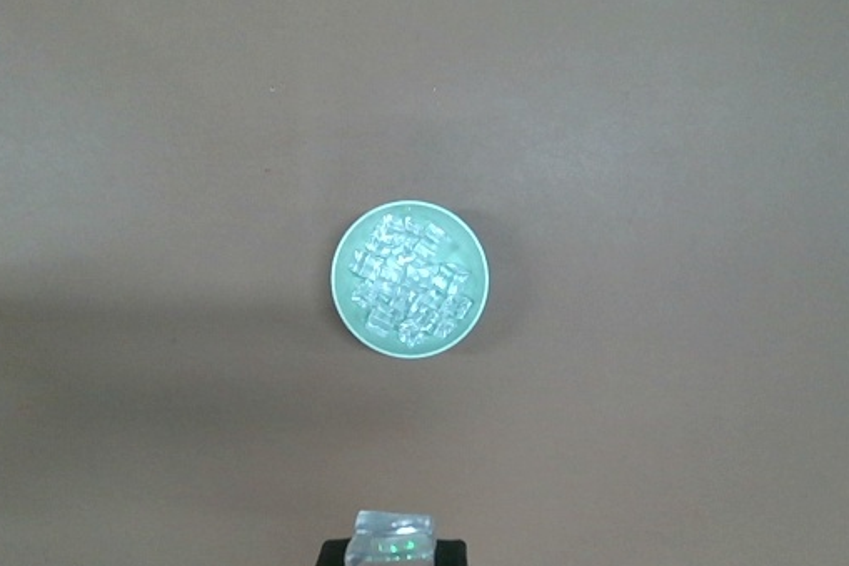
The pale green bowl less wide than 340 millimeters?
yes

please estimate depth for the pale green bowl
574 millimeters

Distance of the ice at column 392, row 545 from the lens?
149 millimeters

